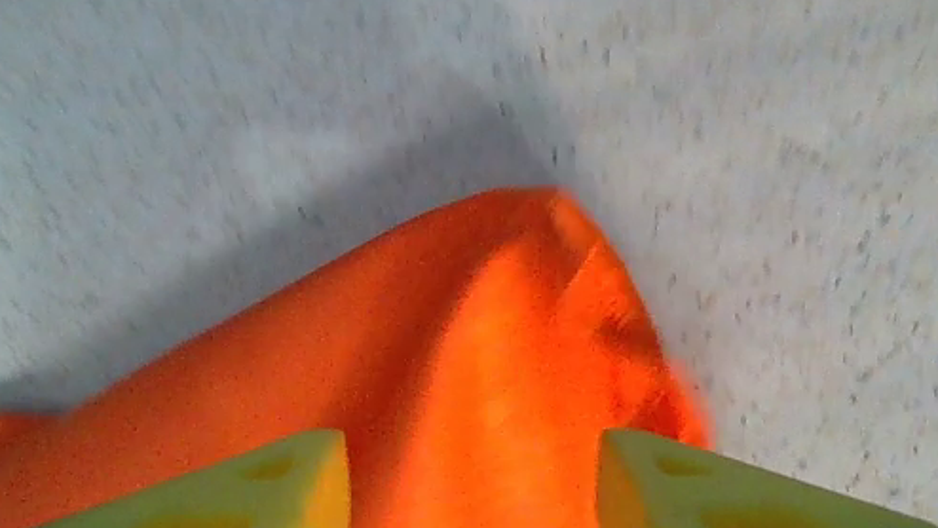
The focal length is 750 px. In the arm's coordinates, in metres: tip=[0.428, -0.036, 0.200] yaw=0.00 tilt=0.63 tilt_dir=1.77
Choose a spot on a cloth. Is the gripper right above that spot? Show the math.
Cloth: at (488, 403)
Going straight down, the gripper lands at: (539, 370)
Offset right in the image ≈ -0.017 m
Offset up in the image ≈ -0.010 m
Image right, in the arm's axes = (cos(yaw), sin(yaw)) = (cos(0.00), sin(0.00)) = (1.000, 0.000)
Image up, in the arm's axes = (-sin(yaw), cos(yaw)) = (0.000, 1.000)
Move = offset right × image right + offset up × image up = -0.017 × (1.000, 0.000) + (-0.010) × (0.000, 1.000) = (-0.017, -0.010) m
Goal = tip + move = (0.428, -0.036) + (-0.017, -0.010) = (0.411, -0.046) m
Distance to move = √((-0.017)² + (-0.010)²) = 0.01972 m
Lined up (within 0.02 m)? 0.01972 < 0.02, so yes
